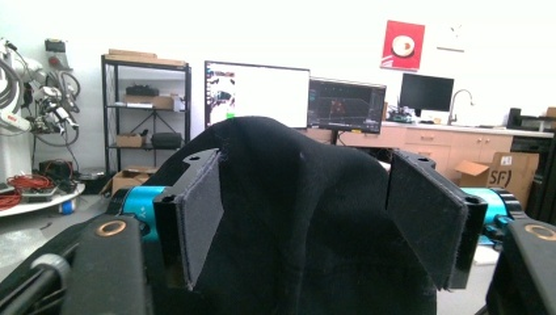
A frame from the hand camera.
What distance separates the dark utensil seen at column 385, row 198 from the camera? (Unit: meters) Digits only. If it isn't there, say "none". none
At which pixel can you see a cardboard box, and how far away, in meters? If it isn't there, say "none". column 505, row 172, 2.49m
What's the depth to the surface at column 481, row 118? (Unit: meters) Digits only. 3.27
